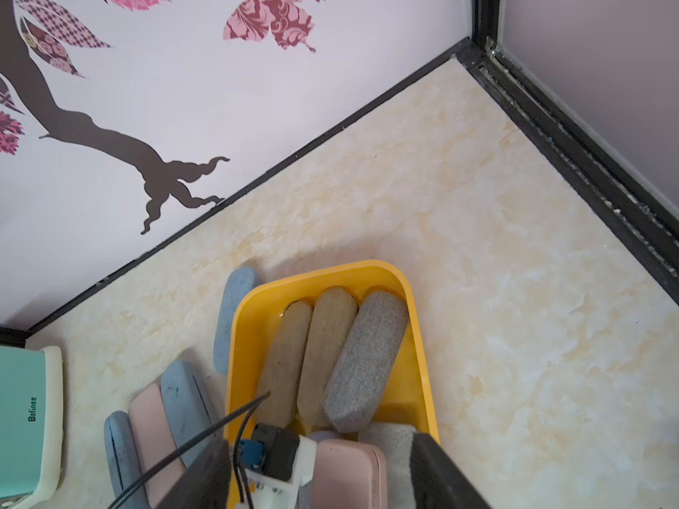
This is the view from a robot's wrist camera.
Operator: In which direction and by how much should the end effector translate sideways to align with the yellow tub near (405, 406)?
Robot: Right 99 millimeters
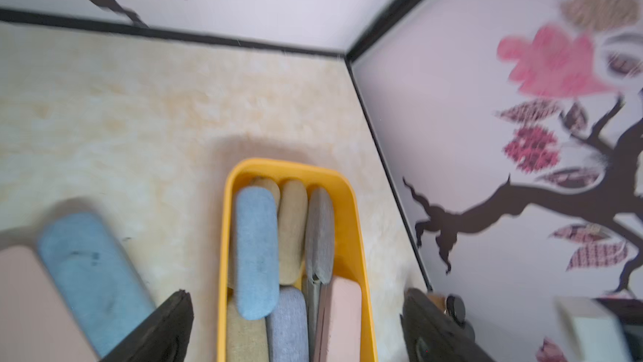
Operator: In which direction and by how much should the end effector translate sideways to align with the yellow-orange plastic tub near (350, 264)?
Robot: Right 109 millimeters
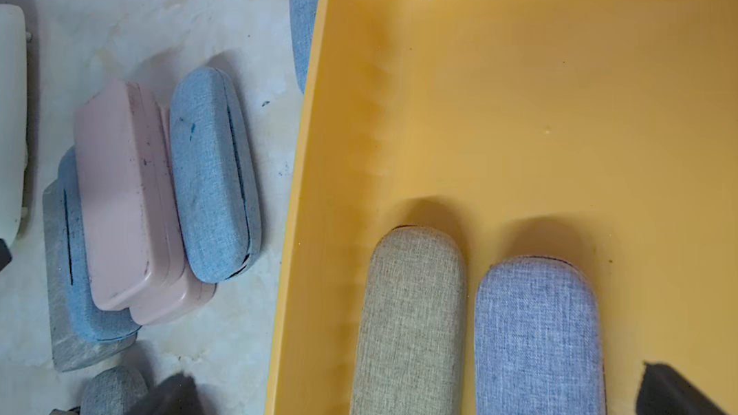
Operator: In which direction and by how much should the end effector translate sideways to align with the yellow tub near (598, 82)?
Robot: Right 99 millimeters
